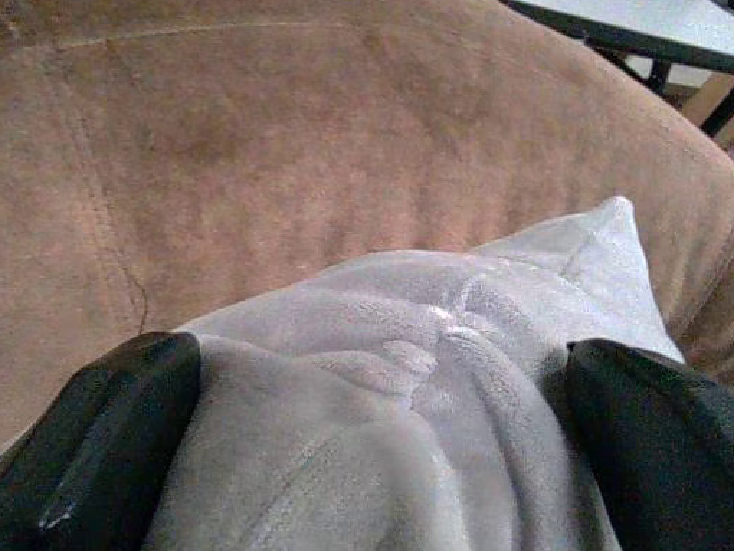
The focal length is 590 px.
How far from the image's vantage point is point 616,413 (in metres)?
0.087

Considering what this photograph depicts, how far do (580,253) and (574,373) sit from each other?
0.068 meters

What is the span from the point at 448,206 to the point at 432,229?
0.67 inches

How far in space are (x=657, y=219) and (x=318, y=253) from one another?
267mm

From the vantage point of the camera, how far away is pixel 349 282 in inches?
4.74

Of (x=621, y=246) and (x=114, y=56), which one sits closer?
(x=621, y=246)

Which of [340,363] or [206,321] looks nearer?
[340,363]

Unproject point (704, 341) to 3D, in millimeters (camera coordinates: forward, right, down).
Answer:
(473, 265, 53)

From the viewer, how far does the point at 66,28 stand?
0.794ft

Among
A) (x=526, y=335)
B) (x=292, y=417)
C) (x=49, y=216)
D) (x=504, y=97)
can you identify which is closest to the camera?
(x=292, y=417)

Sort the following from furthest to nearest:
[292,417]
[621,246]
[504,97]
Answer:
[504,97], [621,246], [292,417]

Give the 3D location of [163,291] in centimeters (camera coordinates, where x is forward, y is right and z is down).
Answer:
(27.5, -9.6, 0.8)

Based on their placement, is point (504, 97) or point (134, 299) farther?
point (504, 97)

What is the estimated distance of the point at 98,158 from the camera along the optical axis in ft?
0.798

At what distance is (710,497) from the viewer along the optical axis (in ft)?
0.220

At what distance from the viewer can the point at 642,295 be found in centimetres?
16.5

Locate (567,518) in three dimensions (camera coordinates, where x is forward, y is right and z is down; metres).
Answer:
(0.086, 0.029, 0.036)

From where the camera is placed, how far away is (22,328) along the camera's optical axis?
22.0cm

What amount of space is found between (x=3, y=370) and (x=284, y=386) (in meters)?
0.177

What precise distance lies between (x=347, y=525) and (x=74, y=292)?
8.16 inches

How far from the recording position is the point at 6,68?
22.2 cm

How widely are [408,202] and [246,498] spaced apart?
0.291 metres

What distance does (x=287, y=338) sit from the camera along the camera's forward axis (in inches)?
4.30
